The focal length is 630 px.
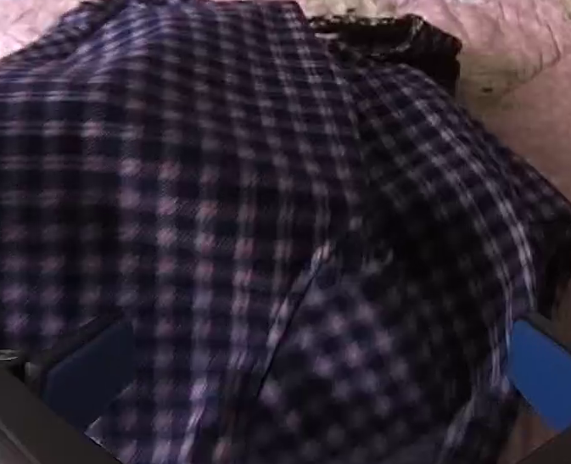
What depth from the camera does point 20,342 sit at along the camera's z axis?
178 mm

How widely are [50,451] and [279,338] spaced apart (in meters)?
0.111

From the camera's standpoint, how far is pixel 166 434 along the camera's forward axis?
0.589 feet

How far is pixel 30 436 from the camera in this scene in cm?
7.5

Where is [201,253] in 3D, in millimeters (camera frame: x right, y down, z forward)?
(-24, 6, 181)

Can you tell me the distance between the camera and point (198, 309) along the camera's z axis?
0.181 meters

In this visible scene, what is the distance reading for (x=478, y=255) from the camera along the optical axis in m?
0.197

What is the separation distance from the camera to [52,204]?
0.178 metres

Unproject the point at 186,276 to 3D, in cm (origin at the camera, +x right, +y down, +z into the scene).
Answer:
(-2.9, 1.3, 18.1)

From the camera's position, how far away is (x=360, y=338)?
0.600 feet

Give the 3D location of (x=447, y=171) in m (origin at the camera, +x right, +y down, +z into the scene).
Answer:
(0.054, -0.020, 0.207)

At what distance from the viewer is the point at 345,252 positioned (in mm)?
182

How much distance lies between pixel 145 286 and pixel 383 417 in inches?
3.18

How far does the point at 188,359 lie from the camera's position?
180 mm
